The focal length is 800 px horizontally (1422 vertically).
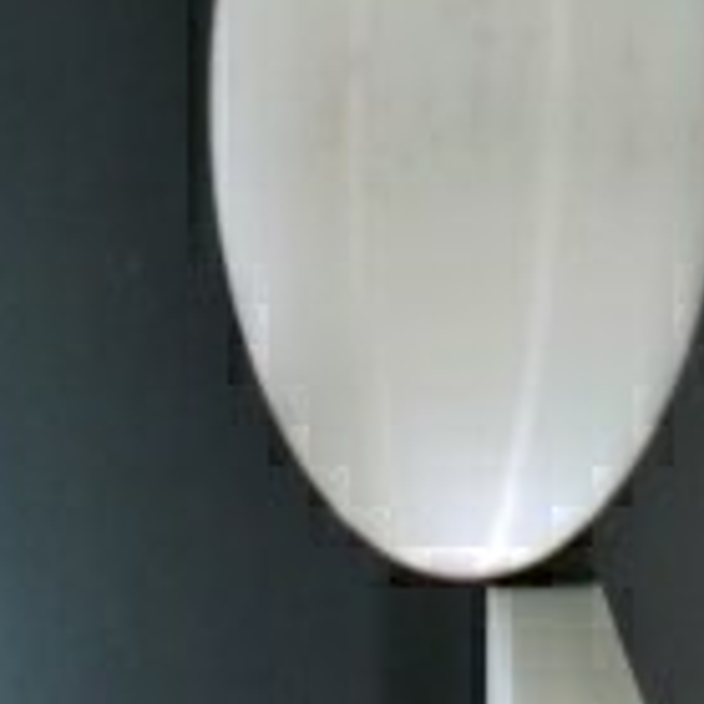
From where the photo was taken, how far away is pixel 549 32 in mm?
92

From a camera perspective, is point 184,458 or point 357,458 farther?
point 184,458

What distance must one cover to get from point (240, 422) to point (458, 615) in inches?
1.67

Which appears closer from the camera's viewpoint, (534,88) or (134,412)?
(534,88)

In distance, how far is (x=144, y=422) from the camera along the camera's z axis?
5.40 inches

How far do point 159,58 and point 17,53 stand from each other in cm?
2.1

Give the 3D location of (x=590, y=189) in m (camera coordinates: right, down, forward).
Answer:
(0.028, -0.011, 0.094)

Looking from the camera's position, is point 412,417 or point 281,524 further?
point 281,524

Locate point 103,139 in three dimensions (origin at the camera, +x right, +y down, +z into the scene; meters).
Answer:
(-0.038, -0.018, 0.131)

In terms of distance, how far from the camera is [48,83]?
0.426 ft

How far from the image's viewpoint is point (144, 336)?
135mm

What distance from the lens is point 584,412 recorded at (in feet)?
0.320

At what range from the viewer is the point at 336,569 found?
0.140 m

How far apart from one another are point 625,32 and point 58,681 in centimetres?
11.1

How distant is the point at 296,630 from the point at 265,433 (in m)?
0.021

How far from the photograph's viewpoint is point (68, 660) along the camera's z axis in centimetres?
14.4

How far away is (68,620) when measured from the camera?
143mm

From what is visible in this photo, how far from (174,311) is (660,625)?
0.296 ft

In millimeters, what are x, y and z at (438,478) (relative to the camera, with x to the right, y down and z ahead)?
(11, 9, 100)

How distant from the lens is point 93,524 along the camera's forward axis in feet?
0.460

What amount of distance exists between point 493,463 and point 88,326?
0.071 m
